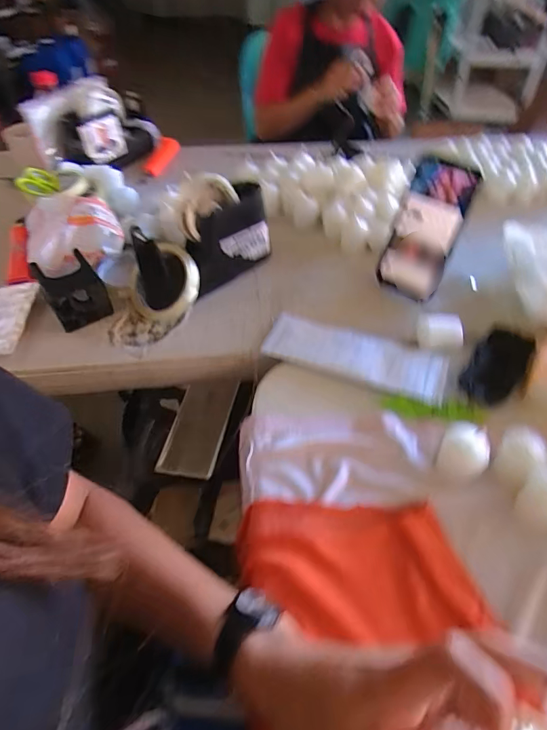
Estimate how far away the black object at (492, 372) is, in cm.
46.5
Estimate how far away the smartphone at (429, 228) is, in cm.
52.2
